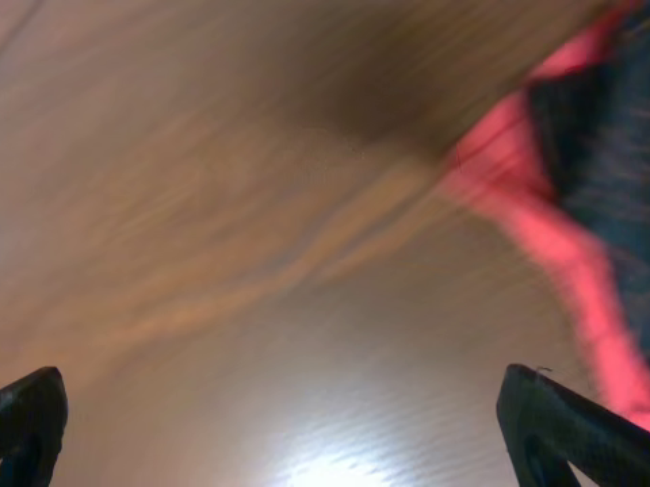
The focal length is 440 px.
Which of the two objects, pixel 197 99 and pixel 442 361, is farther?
pixel 197 99

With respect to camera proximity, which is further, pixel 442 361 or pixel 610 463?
pixel 442 361

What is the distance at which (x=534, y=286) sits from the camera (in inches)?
9.57

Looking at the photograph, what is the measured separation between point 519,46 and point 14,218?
0.354m

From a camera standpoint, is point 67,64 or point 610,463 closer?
point 610,463

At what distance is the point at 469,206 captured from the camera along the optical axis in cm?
25.1

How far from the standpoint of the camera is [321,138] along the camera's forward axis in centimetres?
26.8

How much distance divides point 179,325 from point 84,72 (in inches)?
7.77

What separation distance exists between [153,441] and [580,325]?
0.257 metres

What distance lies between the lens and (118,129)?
0.962 feet

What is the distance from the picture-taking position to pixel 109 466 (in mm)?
277

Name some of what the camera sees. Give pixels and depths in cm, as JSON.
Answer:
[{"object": "clothes", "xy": [581, 217], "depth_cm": 23.9}]

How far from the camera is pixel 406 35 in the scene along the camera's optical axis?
26.3cm

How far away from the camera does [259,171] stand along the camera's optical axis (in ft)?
0.896

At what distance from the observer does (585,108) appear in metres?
0.239

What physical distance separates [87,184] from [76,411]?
0.518 feet

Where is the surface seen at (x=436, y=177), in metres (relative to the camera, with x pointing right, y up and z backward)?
(0.062, 0.037, -0.255)

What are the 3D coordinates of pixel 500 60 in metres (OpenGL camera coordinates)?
(0.097, 0.102, -0.254)
